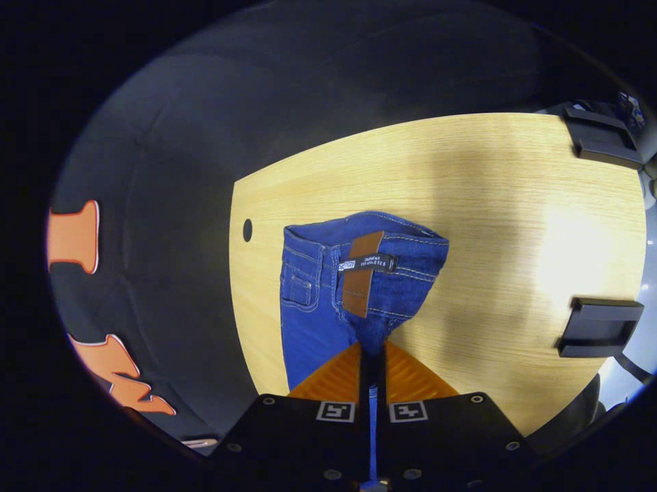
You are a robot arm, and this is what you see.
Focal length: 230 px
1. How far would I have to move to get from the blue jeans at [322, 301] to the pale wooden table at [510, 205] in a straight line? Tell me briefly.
Approximately 25.3 cm.
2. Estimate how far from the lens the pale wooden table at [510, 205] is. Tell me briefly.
Looks like 13.6 cm.
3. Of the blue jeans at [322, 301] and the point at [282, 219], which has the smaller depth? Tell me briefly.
The blue jeans at [322, 301] is nearer.
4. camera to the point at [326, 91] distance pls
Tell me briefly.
Somewhere near 50.7 cm.
